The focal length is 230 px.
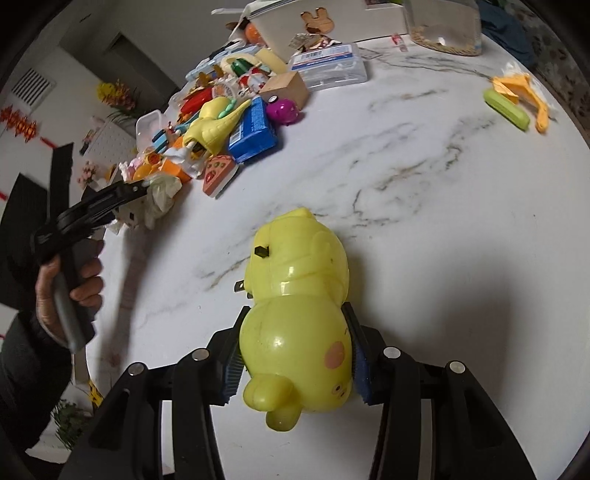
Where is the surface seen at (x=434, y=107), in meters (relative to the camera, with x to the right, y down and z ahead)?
(0.122, -0.133, 0.142)

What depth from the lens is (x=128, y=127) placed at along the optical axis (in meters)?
1.853

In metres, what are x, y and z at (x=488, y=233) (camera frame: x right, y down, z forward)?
(0.118, -0.014, 0.102)

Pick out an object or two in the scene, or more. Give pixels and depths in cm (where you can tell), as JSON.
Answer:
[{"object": "clear box", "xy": [328, 66]}, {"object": "duck toy", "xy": [295, 314], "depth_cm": 7.6}]

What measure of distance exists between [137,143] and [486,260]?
0.506 metres

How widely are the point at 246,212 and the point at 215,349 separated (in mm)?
125

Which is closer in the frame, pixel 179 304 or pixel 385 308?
pixel 385 308

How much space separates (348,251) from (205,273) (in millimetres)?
117

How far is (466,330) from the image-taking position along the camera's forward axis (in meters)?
0.094

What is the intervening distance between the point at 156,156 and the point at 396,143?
0.348 metres

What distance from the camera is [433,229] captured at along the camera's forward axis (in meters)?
0.119

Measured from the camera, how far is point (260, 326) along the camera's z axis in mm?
78

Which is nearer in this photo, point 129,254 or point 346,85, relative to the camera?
point 346,85

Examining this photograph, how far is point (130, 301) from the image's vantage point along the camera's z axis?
22.2 centimetres

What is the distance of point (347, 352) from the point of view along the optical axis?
7.9 centimetres

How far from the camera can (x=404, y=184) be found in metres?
0.135

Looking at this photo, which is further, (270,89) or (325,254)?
(270,89)

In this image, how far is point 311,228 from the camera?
0.332ft
